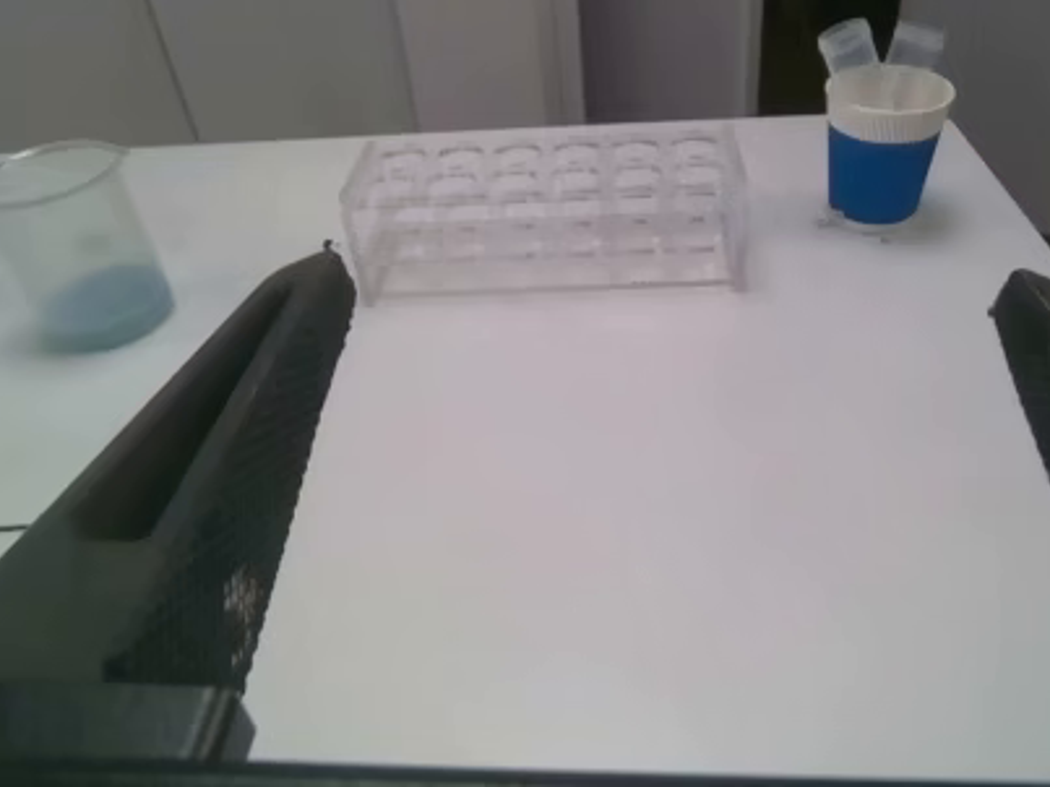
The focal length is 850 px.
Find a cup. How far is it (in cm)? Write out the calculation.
Position in the image: (50, 199)
Opposite edges: (33, 149), (129, 340)
Span in pixels = sqrt((129 - 33)^2 + (340 - 149)^2) = 214 px
Physical span: about 12.3 cm
Distance = focal length * physical span / span in pixels = 850 * 12.3 / 214 = 48.9 cm
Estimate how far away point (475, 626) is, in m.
0.349
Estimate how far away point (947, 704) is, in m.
0.313
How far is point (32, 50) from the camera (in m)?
1.335
